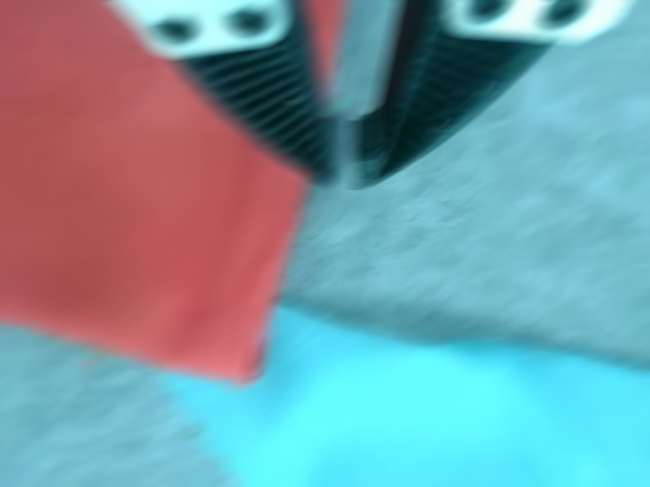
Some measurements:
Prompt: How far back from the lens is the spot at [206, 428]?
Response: Roughly 5.3 in.

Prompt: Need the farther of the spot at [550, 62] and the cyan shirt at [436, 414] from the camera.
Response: The spot at [550, 62].

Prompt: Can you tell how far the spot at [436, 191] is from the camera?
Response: Roughly 5.7 in.

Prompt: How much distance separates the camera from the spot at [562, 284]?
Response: Roughly 5.5 in.

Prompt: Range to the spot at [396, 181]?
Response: Roughly 5.7 in.

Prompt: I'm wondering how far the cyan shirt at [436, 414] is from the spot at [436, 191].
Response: Roughly 2.6 in.

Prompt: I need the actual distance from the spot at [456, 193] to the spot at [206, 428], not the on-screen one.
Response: Roughly 4.1 in.

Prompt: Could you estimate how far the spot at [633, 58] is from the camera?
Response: Roughly 5.8 in.

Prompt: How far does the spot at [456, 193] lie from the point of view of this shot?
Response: Roughly 5.6 in.

